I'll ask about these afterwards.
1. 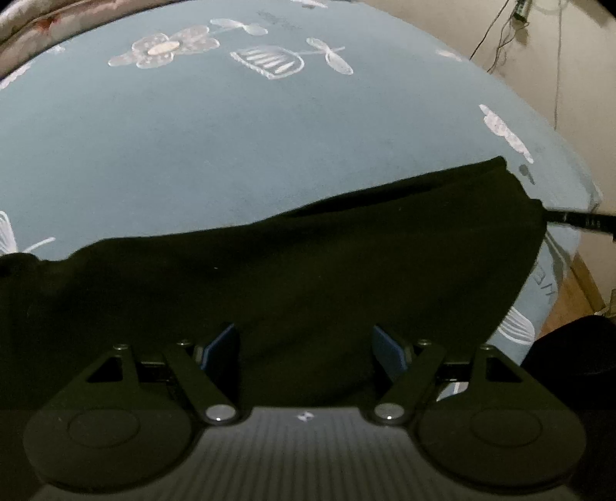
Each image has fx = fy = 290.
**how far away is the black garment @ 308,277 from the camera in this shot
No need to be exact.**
It's 17 centimeters away.

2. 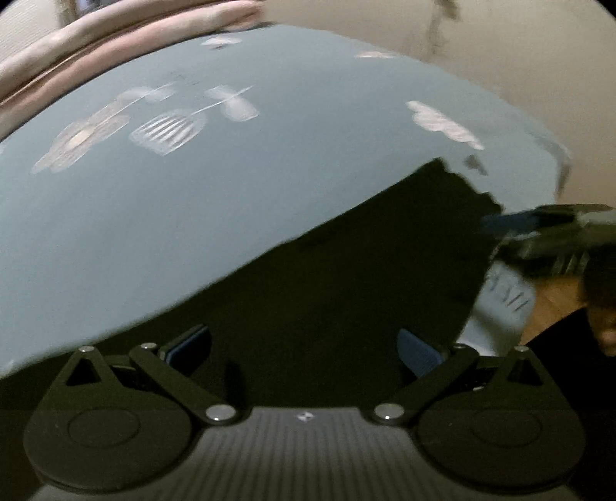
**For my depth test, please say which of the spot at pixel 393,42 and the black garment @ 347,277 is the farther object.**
It would be the spot at pixel 393,42.

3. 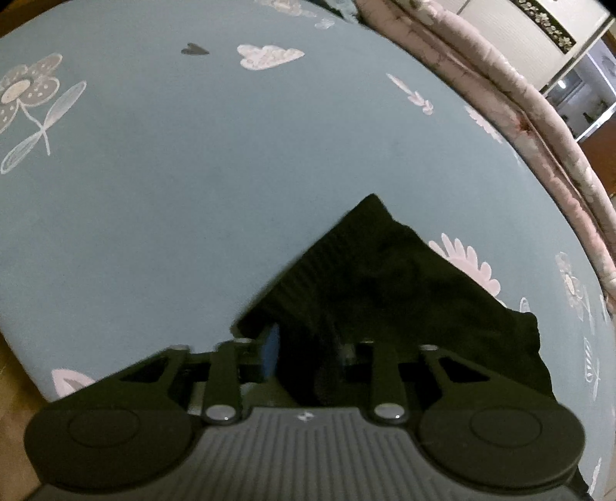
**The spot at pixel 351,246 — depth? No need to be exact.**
About 20 centimeters from the camera.

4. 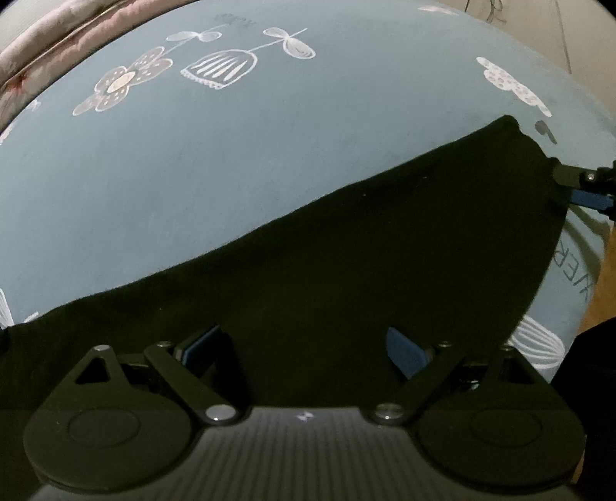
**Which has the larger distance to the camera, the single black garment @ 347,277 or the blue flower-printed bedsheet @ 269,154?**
The farther one is the blue flower-printed bedsheet.

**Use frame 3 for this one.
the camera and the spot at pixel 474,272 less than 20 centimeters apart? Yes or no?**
No.

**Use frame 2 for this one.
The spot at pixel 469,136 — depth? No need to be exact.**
Looks like 36 centimeters.

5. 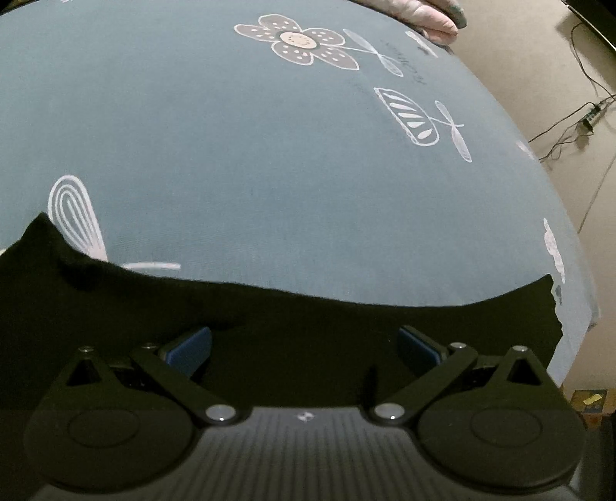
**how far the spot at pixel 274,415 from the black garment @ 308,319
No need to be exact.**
Around 11 centimeters, point to point.

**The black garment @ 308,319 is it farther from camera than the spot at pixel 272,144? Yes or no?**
No.

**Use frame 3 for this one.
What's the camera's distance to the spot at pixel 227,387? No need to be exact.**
Maybe 7 centimeters.

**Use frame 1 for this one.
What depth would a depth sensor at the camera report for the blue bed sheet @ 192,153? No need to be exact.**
About 22 centimeters from the camera.

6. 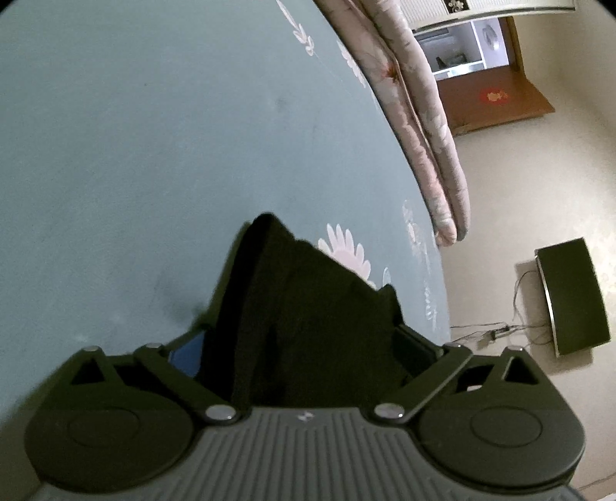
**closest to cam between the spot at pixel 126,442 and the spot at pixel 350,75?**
The closer one is the spot at pixel 126,442.

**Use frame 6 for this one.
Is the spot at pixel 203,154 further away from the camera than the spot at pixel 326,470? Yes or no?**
Yes.

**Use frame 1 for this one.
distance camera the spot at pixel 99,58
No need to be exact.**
It's roughly 29 centimeters from the lens.

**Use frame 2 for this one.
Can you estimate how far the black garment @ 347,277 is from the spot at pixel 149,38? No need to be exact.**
Around 82 centimeters, point to point.

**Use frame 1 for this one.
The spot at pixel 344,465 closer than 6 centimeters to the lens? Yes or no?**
Yes.

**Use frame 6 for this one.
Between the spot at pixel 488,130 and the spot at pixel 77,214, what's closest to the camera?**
The spot at pixel 77,214 is closer to the camera.

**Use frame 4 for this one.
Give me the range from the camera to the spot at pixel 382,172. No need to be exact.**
The depth is 20 centimeters.

